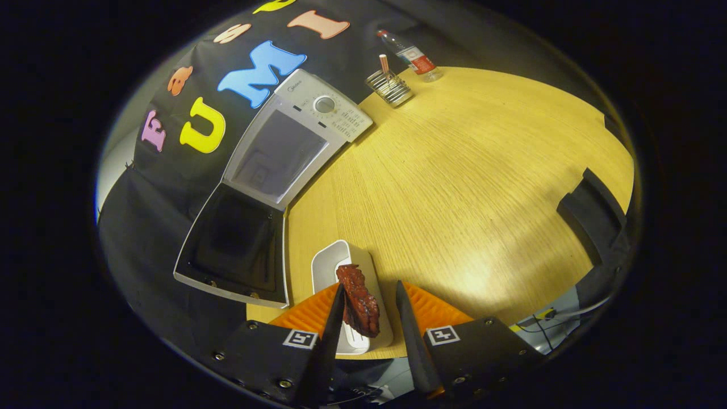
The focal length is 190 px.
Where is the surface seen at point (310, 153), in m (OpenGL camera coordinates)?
(-0.149, 0.172, -0.441)

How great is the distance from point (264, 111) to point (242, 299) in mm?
448

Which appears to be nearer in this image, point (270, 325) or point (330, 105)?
point (270, 325)

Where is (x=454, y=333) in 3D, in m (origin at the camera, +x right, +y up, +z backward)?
(0.041, -0.067, -0.063)

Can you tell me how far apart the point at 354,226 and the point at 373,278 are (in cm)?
10.5

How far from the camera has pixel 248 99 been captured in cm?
53.8

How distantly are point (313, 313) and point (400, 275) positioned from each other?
12.0cm

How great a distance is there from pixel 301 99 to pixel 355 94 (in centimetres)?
45.3

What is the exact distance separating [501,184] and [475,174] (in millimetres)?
35

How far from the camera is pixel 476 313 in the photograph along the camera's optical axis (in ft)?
0.39

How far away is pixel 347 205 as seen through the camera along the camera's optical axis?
1.059ft

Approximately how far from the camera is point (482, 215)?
0.509 ft

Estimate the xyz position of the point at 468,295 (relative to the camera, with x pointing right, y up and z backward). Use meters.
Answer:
(0.089, -0.085, -0.132)

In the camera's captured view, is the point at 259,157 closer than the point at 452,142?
No

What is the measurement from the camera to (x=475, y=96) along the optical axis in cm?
20.9

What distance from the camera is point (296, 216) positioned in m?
0.48

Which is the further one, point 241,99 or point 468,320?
point 241,99

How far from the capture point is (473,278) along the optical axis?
0.14 meters

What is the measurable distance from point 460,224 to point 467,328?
0.12 meters

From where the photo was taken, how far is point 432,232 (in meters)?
0.19

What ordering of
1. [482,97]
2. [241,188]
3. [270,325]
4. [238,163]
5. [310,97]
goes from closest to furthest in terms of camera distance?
[270,325]
[482,97]
[310,97]
[238,163]
[241,188]

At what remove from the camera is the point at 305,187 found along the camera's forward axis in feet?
1.71

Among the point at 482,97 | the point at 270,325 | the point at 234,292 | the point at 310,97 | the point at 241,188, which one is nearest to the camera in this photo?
the point at 270,325
